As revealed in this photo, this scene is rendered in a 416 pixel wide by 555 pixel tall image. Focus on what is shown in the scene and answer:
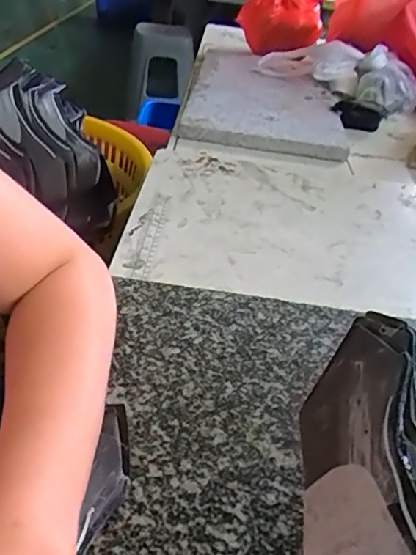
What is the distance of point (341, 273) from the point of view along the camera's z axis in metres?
0.576

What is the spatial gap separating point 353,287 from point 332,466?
33.5cm

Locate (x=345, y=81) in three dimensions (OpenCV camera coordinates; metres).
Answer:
(0.335, -0.477, 1.288)

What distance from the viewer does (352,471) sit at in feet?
0.756

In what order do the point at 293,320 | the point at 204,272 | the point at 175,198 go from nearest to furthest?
1. the point at 293,320
2. the point at 204,272
3. the point at 175,198

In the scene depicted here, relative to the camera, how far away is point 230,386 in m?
0.403

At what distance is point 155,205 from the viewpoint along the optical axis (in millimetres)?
651

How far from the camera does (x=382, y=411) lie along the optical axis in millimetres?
240

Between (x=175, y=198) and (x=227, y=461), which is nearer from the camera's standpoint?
(x=227, y=461)

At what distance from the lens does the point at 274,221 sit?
66.1 cm

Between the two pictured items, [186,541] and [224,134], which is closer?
[186,541]

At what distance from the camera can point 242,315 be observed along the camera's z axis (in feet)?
1.545

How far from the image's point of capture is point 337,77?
1.280 meters

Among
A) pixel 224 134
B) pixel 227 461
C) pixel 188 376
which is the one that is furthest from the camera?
pixel 224 134

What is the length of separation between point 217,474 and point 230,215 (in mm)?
373

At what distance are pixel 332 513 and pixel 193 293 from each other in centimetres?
28.3

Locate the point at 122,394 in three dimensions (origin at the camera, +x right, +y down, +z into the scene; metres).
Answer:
(-0.063, 0.087, 0.384)

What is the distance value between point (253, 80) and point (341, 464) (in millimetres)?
1099

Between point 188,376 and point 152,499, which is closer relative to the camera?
point 152,499

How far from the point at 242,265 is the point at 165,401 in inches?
8.53

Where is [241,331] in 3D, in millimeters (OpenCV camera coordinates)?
(29, 47, 455)

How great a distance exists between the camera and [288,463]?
351 millimetres

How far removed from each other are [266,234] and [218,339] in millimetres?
225
